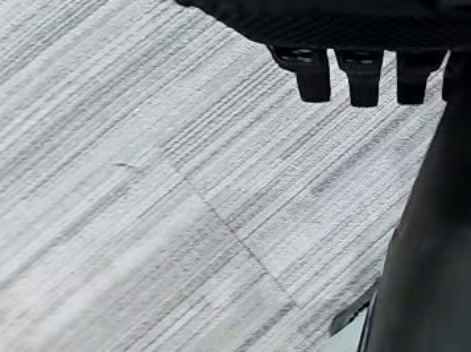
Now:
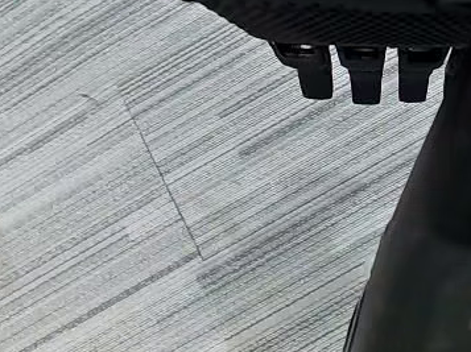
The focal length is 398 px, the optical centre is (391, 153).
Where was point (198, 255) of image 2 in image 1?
[294, 305]
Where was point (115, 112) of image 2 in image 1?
[163, 176]
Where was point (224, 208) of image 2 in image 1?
[310, 251]
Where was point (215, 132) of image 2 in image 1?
[281, 175]
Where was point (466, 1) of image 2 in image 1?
on the gripper
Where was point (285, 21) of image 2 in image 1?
on the gripper
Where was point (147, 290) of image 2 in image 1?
out of view
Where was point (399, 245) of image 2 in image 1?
on the gripper
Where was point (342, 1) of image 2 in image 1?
on the gripper
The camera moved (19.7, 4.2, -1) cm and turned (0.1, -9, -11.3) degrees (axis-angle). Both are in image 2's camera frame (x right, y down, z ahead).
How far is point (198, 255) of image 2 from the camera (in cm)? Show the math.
In image 1: (294, 305)
Lens distortion: small
Corrected for the turn = (294, 305) rotated by (-0.1, 9, 11.3) degrees = (331, 286)
Shift in x = 331 - 198 = 133 px
Pixels from centre = 331 - 391 = -60 px
Depth = (focal length × move right - pixels from centre × move ahead) / shift = (398 × 19.7 - (-60) × (-1)) / 133 = (7840.6 - 60) / 133 = 7780.6 / 133 = 58.5 cm
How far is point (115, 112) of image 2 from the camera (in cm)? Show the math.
In image 1: (163, 176)
Lens distortion: small
Corrected for the turn = (163, 176) rotated by (-0.1, 9, 11.3) degrees = (239, 139)
Shift in x = 239 - 115 = 124 px
Pixels from centre = 239 - 391 = -152 px
Depth = (focal length × move right - pixels from centre × move ahead) / shift = (398 × 19.7 - (-152) × (-1)) / 124 = (7840.6 - 152) / 124 = 7688.6 / 124 = 62.0 cm
